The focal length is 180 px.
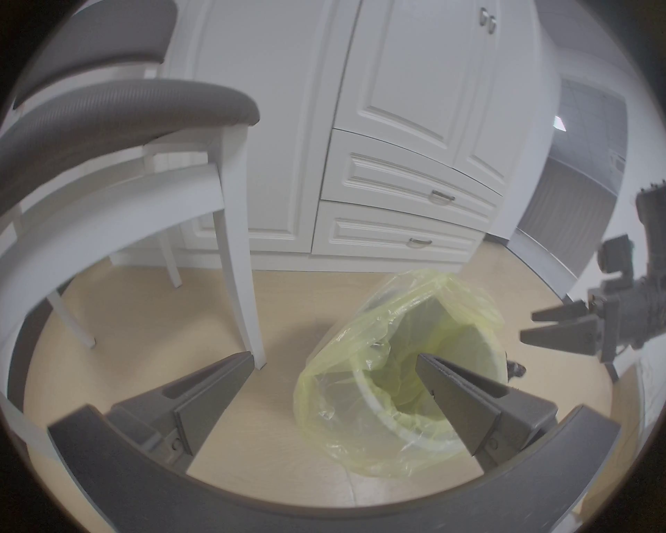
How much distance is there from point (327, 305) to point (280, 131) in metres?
0.473

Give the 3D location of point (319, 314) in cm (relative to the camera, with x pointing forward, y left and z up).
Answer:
(49.8, 3.8, -13.2)

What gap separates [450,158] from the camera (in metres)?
0.446

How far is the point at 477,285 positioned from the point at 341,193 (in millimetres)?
877

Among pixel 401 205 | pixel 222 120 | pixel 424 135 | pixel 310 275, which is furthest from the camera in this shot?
pixel 310 275

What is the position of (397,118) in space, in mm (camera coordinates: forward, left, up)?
(360, -165, 379)

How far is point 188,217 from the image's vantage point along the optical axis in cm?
10.9

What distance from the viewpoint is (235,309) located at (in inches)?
8.78

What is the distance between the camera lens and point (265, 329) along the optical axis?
424 mm

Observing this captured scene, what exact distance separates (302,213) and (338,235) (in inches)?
5.17

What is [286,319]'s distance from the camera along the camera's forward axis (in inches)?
18.19

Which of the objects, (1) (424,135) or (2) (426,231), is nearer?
(1) (424,135)

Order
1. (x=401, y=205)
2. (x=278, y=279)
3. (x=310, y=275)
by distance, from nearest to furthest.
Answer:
1. (x=401, y=205)
2. (x=278, y=279)
3. (x=310, y=275)

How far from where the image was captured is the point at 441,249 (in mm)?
686

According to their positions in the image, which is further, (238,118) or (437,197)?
(437,197)

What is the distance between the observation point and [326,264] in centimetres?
62.9

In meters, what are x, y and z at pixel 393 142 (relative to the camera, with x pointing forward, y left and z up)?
(0.399, -0.160, 0.327)

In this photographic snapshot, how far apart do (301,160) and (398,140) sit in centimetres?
25.9

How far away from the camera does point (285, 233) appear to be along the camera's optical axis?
514mm

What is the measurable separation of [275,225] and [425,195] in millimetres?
474

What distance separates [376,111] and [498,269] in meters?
1.437

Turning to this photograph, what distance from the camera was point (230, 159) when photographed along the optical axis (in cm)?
11.8

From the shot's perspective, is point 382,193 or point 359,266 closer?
point 382,193
